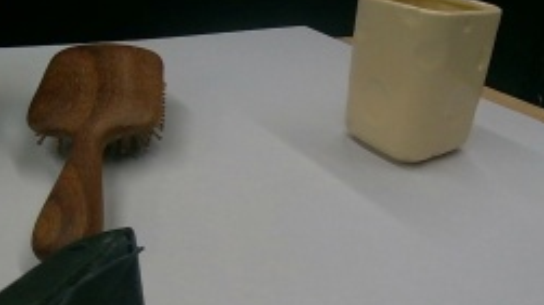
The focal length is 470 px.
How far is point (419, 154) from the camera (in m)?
0.346
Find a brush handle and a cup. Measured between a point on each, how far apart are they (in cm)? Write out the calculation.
Brush handle: at (72, 217), depth: about 22.6 cm
Cup: at (425, 31), depth: about 29.7 cm
Difference across the image: about 21.8 cm
Depth difference = 29.7 - 22.6 = 7.1 cm
Total distance = sqrt(difference across the image^2 + depth difference^2) = sqrt(21.8^2 + 7.1^2) = 22.9 cm
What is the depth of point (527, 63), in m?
1.630
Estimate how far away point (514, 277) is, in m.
0.257
